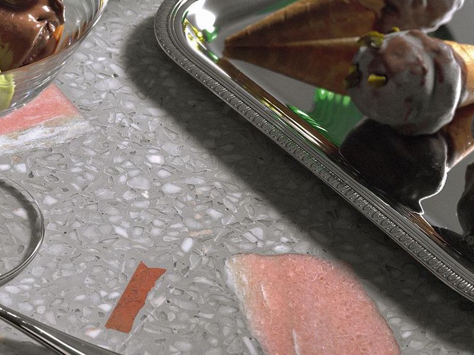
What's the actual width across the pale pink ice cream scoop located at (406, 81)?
4.0 cm.
